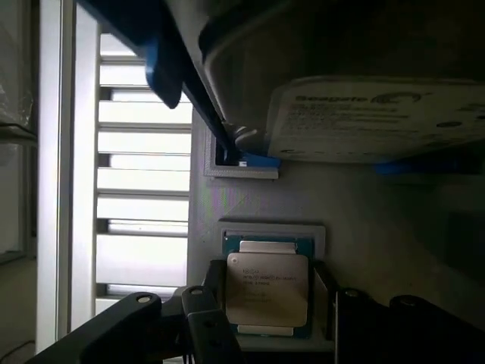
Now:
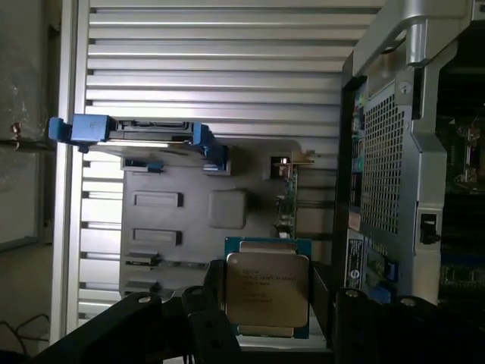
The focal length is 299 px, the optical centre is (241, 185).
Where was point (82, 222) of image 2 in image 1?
[96, 283]
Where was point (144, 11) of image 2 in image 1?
out of view
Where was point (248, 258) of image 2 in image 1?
moved
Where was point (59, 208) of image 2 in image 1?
[46, 254]
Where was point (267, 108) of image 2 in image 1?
out of view
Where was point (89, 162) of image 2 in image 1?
[108, 157]
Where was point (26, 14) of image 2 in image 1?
out of view
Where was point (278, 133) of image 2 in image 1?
out of view
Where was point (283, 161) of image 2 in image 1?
out of view
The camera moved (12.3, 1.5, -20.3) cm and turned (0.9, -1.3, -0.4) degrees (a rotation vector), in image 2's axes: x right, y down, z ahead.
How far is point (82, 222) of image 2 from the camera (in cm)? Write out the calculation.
Same point in image 1: (96, 283)
Lens distortion: small
Corrected for the turn = (96, 283) rotated by (-0.9, 1.3, 0.4) degrees = (103, 286)
Parallax in y = 286 − 222 = 64 px
Pixels from centre = 286 − 185 = 101 px
Depth = (focal length × move down − pixels from centre × move ahead) / parallax = (299 × 1.5 − 101 × (-20.3)) / 64 = (448.5 − (-2050.3)) / 64 = 2498.8 / 64 = 39.0 cm
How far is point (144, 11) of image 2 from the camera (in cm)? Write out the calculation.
Same point in image 1: out of view, so can't triangulate
Depth ≈ 38.3 cm
